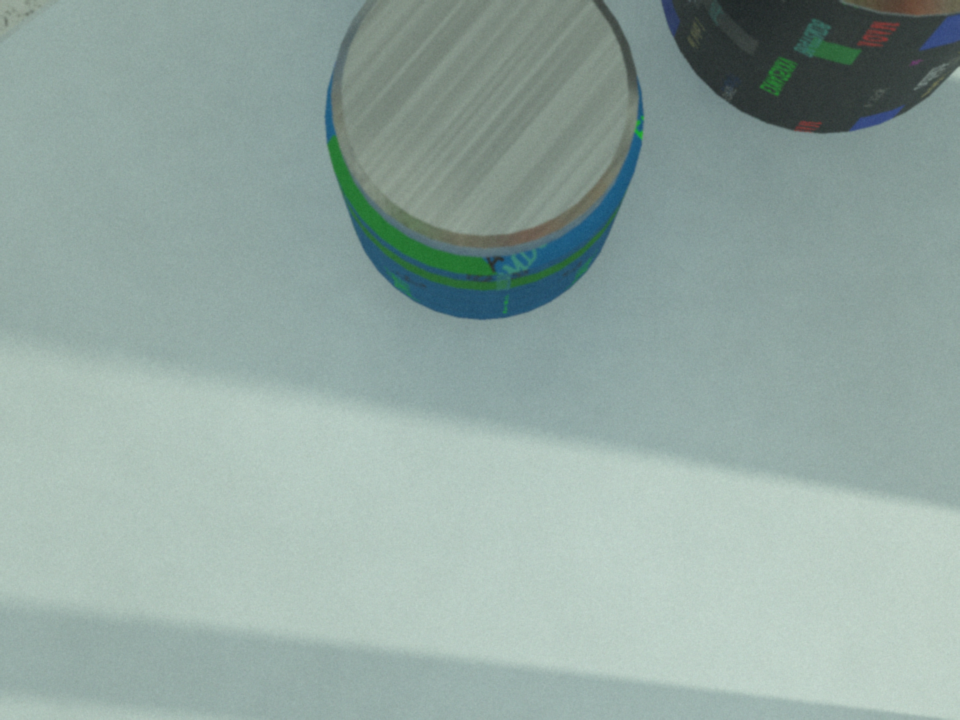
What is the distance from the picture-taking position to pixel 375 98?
37.7 centimetres

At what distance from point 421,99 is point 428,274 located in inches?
1.68

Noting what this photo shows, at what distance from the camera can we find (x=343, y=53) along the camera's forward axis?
37.9 centimetres

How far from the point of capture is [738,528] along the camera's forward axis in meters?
0.467

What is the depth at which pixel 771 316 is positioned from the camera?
472 mm

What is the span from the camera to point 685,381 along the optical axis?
0.470 metres

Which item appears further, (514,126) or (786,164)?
(786,164)

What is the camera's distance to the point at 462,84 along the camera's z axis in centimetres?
37.8

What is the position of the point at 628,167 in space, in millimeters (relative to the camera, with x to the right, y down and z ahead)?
(28, -36, 395)

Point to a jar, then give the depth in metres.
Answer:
(483, 145), 0.377 metres

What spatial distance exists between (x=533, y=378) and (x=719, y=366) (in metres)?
0.042

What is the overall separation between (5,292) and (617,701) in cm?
16.4

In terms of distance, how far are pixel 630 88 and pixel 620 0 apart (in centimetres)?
10.6

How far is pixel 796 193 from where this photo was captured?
0.475 m

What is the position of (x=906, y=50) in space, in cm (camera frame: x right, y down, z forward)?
(8.0, -5.8, 39.6)

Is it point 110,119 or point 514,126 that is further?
point 110,119

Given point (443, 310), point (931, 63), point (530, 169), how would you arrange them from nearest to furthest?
point (530, 169) → point (931, 63) → point (443, 310)

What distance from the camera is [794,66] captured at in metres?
0.421
